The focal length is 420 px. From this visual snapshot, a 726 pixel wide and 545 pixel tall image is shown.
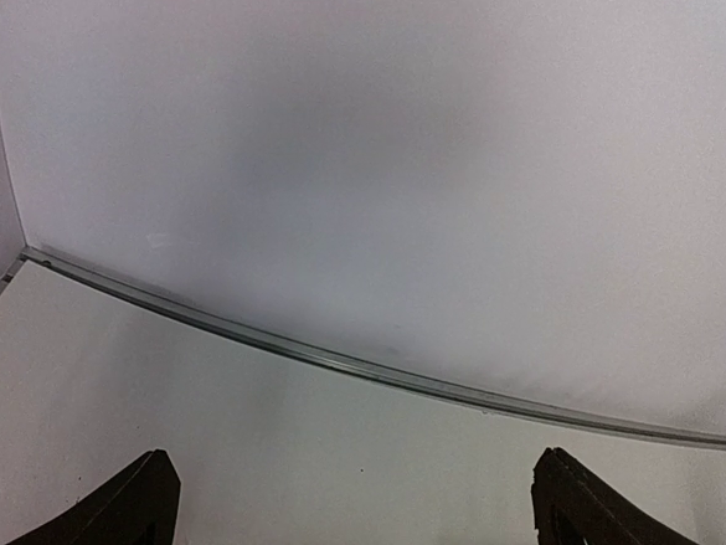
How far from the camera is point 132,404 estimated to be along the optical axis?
11.18 inches

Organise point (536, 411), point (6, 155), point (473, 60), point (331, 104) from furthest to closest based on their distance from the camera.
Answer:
point (536, 411) > point (6, 155) > point (331, 104) > point (473, 60)

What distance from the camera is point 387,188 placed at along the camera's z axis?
0.275 m

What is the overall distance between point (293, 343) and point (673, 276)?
0.352 meters

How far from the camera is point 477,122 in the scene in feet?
0.775

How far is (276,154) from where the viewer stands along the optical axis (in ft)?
0.865

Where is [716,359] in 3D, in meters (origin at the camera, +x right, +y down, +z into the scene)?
(0.421, 0.105, 0.375)

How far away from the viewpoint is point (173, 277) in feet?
1.163

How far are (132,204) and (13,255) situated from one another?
0.568 ft

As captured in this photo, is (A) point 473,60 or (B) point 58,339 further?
(B) point 58,339

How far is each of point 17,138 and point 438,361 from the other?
436 millimetres

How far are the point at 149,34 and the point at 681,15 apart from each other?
31.9 cm

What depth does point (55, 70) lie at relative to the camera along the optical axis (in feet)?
0.721

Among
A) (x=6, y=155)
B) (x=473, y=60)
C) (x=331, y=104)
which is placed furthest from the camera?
(x=6, y=155)

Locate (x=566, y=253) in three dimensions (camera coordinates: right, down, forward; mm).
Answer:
(155, -14, 298)

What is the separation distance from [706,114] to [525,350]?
263mm

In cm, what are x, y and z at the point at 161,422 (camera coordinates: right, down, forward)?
(-15.2, 11.5, 28.4)

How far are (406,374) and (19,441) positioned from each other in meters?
0.352

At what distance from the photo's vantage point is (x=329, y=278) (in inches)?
13.28

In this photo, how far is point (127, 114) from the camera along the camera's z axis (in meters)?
0.246

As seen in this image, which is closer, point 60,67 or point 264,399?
point 60,67

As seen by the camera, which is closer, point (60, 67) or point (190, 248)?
point (60, 67)

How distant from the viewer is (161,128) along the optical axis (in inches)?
9.98
